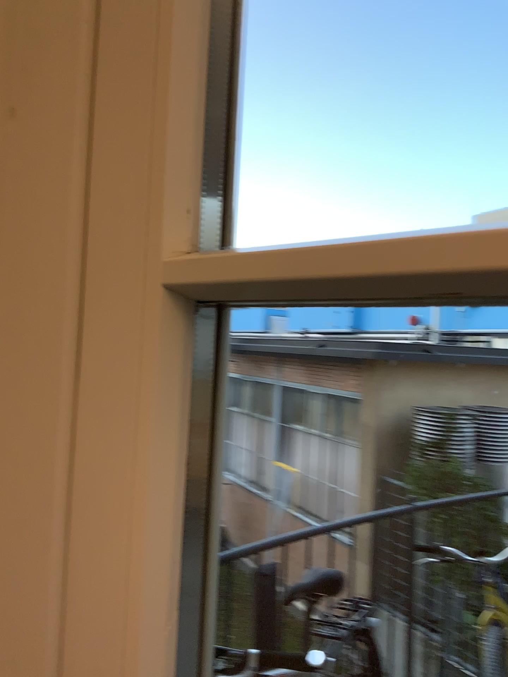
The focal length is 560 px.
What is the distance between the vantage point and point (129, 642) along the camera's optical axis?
0.35 meters

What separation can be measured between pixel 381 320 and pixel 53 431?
3.03 ft

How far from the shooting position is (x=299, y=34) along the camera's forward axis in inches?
34.6

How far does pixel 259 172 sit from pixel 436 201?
71 cm

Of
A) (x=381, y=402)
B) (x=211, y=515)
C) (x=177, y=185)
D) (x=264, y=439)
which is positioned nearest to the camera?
(x=177, y=185)

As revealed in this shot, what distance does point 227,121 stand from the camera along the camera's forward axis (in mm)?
397

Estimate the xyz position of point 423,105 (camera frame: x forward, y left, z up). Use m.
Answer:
(1.29, -0.39, 0.52)

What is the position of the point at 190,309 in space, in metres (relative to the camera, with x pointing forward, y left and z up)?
(0.37, 0.04, 0.01)

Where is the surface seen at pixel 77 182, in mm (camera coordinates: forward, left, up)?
(407, 127, 107)

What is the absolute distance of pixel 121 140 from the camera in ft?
1.27

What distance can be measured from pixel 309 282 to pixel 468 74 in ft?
4.78

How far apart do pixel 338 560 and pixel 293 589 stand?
0.19 meters

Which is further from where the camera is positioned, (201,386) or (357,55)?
(357,55)

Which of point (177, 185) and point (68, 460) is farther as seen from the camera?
point (68, 460)

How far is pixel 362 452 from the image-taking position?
113cm

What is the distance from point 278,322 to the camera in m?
0.86

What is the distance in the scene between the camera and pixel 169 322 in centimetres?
36

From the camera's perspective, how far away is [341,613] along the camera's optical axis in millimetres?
1077

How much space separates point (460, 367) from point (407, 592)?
1.83 feet

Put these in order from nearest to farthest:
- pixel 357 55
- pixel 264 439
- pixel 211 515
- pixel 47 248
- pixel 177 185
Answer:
pixel 177 185
pixel 211 515
pixel 47 248
pixel 264 439
pixel 357 55

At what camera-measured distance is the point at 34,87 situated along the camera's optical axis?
0.45 metres

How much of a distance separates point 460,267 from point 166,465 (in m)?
0.21

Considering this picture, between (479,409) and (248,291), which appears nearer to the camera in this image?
(248,291)
